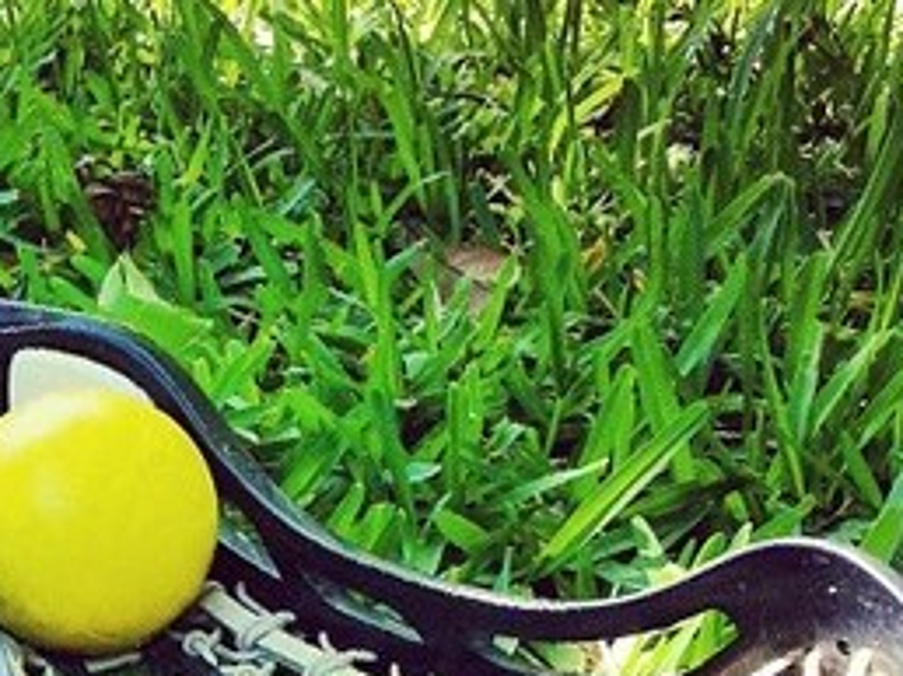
distance from the yellow lacrosse ball at (85, 520) to the point at (99, 670)? Measure in millimeters.

about 39 mm

What distance is the yellow lacrosse ball at (85, 520) from the camera at? Measure in millimeters.

about 843 mm

Which of the point at (99, 670) or the point at (596, 187) is the shorter distance from the camera?

the point at (99, 670)

I need to know if the point at (320, 397) is closer than 2000 mm to the camera.

yes

What's the distance to the point at (85, 366) from the camera position? Measure in millimeters.

about 893 mm

Give the 3D distance separating the point at (85, 366) and the point at (596, 187). Measure in millimeters.

about 260 mm

